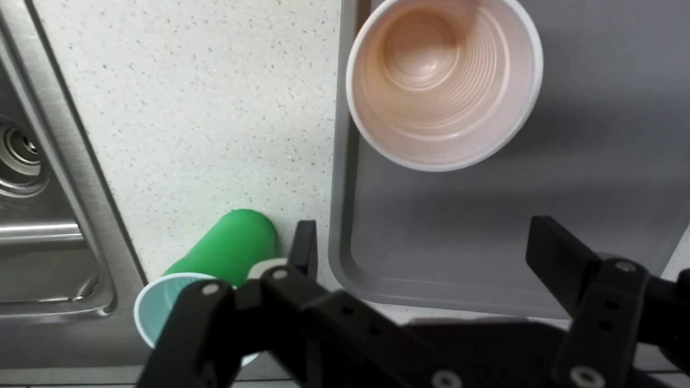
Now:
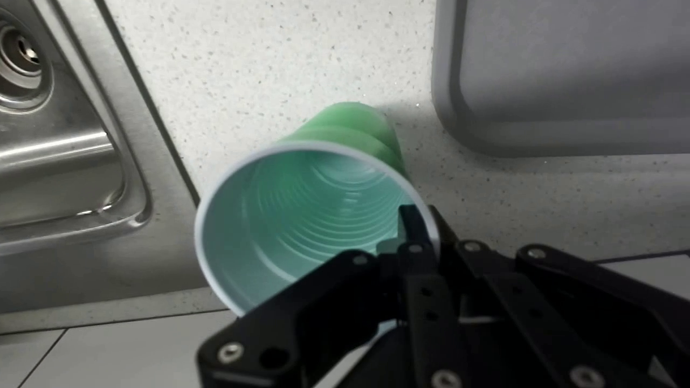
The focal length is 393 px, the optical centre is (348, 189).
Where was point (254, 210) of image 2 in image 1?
hidden
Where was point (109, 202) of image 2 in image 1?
[82, 293]
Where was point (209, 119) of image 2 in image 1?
[170, 251]
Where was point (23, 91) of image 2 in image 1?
[22, 178]
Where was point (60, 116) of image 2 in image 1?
[49, 204]
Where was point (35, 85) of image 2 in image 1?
[33, 173]
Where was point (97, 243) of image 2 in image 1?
[68, 324]
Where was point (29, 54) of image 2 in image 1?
[30, 145]
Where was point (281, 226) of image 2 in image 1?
hidden
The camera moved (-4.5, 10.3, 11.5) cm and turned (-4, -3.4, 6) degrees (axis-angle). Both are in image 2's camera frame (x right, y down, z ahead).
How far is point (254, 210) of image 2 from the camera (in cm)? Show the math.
In image 1: hidden, so can't triangulate
Depth ≈ 18.8 cm
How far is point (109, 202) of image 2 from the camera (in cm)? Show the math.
In image 1: (82, 293)
Lens distortion: small
With the camera's turn undone = (82, 293) rotated by (4, 3.4, -6) degrees = (129, 285)
Disparity in y = 285 − 202 = 83 px
Pixels from centre = 285 − 189 = 96 px
Depth = (focal length × move down − pixels from centre × move ahead) ÷ disparity = (393 × 10.3 − 96 × 11.5) ÷ 83 = (4047.9 − 1104) ÷ 83 = 2943.9 ÷ 83 = 35.5 cm
